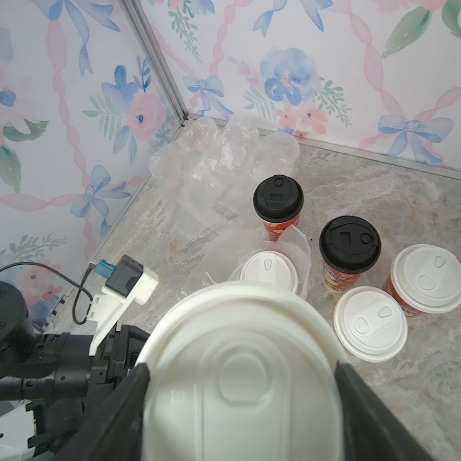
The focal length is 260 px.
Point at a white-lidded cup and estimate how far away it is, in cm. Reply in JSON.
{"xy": [269, 267], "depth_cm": 39.4}
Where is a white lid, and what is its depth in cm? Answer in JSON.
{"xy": [371, 329], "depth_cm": 33.2}
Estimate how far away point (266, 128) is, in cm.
79.2
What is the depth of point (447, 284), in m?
0.338
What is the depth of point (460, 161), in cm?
59.2
